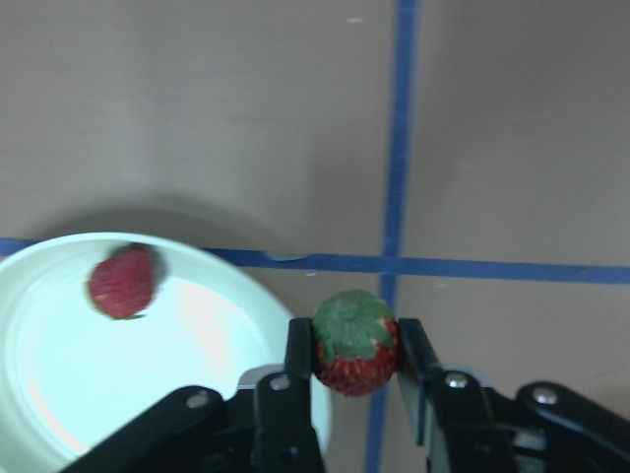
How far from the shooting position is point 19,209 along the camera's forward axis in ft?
0.756

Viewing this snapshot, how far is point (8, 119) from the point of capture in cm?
21.6

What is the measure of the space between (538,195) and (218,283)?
16.3 centimetres

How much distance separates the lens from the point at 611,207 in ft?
0.740

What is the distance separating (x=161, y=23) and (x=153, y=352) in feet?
0.546

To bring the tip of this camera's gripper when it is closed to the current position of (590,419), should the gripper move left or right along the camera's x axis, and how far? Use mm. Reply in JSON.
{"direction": "right", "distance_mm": 45}

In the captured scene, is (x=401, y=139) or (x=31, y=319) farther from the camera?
(x=31, y=319)

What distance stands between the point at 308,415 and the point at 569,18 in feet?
0.645

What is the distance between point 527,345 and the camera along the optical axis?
25.4 centimetres

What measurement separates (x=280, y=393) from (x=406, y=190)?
0.460 ft

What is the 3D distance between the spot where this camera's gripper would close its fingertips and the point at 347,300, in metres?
0.020

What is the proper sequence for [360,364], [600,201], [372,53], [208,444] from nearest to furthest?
[208,444], [360,364], [372,53], [600,201]

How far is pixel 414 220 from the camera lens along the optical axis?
23.0cm

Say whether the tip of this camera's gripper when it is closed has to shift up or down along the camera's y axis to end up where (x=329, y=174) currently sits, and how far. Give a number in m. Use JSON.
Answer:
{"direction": "up", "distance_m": 0.068}

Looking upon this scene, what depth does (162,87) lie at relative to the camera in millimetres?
210

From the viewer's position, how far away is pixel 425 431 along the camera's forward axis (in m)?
0.116

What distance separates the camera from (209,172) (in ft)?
0.730

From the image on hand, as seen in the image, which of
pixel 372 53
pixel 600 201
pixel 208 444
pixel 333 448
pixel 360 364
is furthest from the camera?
pixel 333 448

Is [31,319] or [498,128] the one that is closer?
[498,128]

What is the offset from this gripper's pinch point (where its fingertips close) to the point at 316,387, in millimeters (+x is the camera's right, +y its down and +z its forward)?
(-15, 40, 80)

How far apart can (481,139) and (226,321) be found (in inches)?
6.16

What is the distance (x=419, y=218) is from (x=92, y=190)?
16.2 cm

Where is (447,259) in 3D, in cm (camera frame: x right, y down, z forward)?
(6.4, 1.3, 23.7)

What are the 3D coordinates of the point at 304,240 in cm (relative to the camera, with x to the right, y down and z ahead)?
(-0.9, 0.3, 23.4)

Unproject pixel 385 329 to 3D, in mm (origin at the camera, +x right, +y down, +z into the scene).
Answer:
(20, 30, 144)

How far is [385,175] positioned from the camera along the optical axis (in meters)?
0.222
